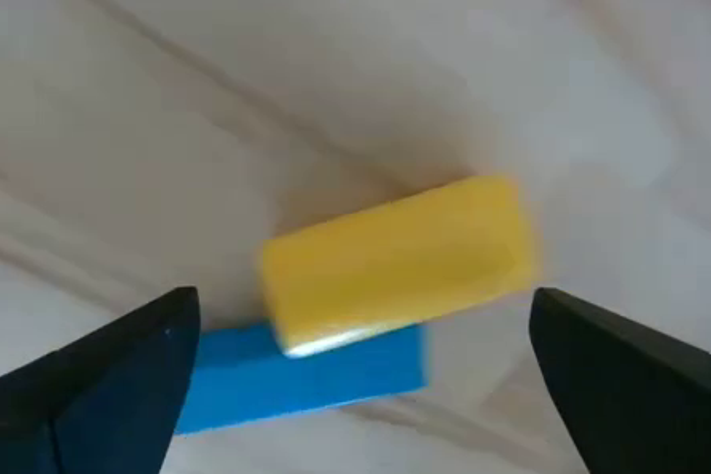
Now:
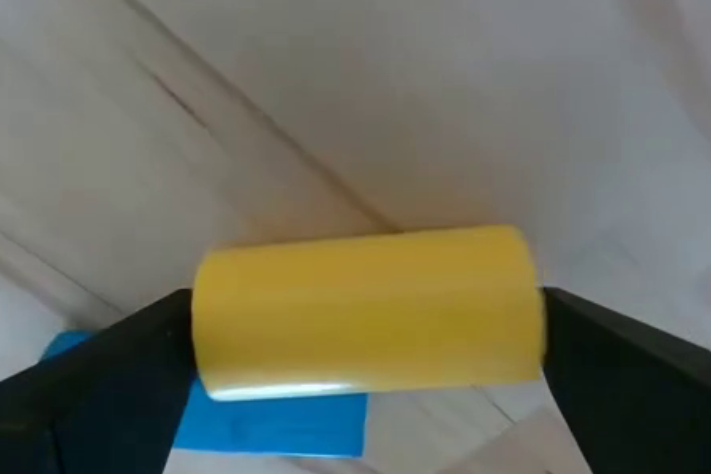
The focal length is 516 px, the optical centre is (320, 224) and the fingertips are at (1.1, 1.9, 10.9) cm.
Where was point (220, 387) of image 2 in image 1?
[295, 346]
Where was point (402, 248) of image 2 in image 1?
[415, 209]
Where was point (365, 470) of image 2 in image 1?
[429, 406]
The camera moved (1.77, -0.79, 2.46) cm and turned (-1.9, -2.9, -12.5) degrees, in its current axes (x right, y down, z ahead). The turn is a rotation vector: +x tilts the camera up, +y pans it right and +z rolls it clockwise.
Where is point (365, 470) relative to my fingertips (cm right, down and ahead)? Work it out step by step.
Match in image 1: (429, 406)
Lens distortion: small
Without the rotation = (429, 406) rotated by (1.9, 2.9, 12.5) degrees = (415, 411)
Parallax in y = 411 - 470 = -59 px
Pixels from centre = 411 - 224 = 187 px
Depth = (focal length × move down - pixels from centre × move ahead) / parallax = (516 × (-0.79) - 187 × 2.46) / (-59) = (-407.64 - 460.02) / (-59) = -867.66 / (-59) = 14.7 cm
Right of the camera = (x - centre x) × depth / focal length = (365 - 320) × 14.7 / 516 = 1.3 cm
Down from the camera = (y - centre y) × depth / focal length = (470 - 224) × 14.7 / 516 = 7.0 cm
From the fingertips = (right, down, depth) - fingertips = (1.3, 7.0, 14.7) - (1.1, 1.9, 10.9) = (0.2, 5.1, 3.8) cm
Would closing now pinch that exact spot? no
